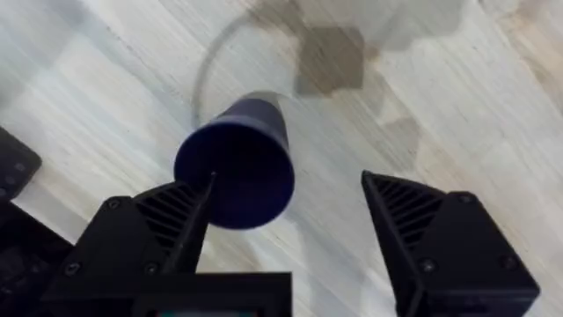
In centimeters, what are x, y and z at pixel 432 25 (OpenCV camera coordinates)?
(11.8, -10.3, 25.8)

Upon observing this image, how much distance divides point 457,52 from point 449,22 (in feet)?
0.083

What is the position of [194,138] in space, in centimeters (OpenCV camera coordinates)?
(-5.6, -0.9, 19.8)

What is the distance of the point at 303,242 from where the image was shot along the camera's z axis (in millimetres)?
344

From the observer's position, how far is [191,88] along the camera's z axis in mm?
285

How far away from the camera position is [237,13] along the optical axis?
0.261 metres

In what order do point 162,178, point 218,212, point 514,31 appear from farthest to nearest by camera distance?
point 162,178 > point 514,31 > point 218,212

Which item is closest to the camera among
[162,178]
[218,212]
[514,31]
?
[218,212]

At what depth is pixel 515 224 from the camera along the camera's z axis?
1.067ft

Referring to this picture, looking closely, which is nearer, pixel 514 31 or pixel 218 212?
pixel 218 212

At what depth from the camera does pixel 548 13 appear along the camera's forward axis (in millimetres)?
252

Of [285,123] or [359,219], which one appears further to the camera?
[359,219]

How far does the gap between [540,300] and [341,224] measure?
24.9 centimetres

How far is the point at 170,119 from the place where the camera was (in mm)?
296

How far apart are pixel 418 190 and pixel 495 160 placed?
18.6 cm

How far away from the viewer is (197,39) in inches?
10.60

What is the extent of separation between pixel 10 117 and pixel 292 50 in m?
0.272

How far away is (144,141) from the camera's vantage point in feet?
1.003

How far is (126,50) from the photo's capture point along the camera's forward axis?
10.81 inches

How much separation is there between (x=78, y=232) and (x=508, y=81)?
448 millimetres

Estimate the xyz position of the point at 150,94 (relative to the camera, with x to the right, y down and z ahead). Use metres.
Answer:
(-0.120, -0.053, 0.288)

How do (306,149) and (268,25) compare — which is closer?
(268,25)

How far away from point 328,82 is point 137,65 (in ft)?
0.545
